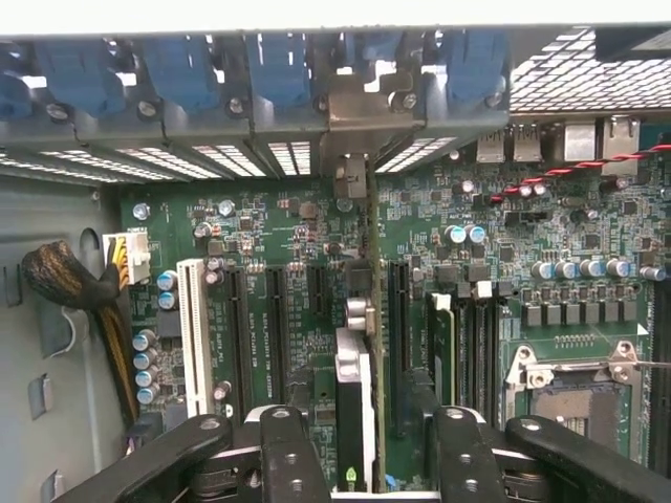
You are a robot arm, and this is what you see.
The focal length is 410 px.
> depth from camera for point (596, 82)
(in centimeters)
approx. 13.6 centimeters
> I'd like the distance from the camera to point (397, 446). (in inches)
approx. 8.6 inches
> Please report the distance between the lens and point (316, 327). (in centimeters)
approx. 21.2 centimeters
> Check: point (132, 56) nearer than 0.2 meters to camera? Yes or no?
yes
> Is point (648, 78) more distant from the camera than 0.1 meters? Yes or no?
yes
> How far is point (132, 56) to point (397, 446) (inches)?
approx. 8.3 inches
